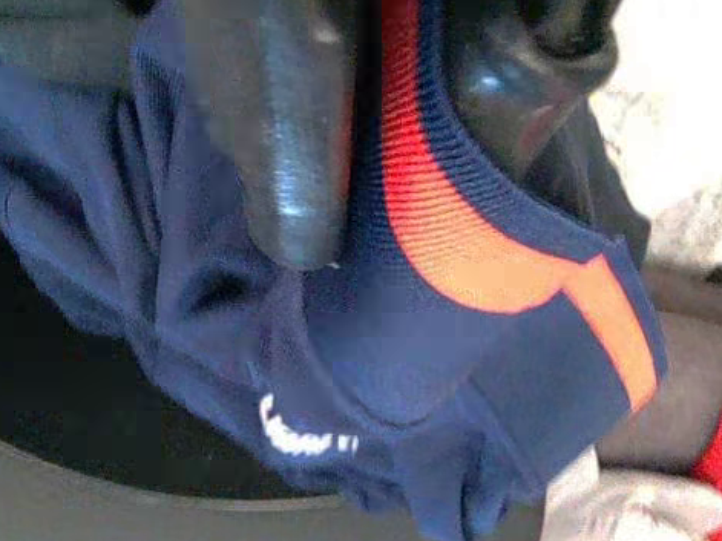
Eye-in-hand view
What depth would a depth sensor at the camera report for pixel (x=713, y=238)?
98.3 centimetres

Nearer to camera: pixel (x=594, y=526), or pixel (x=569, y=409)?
pixel (x=569, y=409)

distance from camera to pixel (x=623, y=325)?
19.5 centimetres

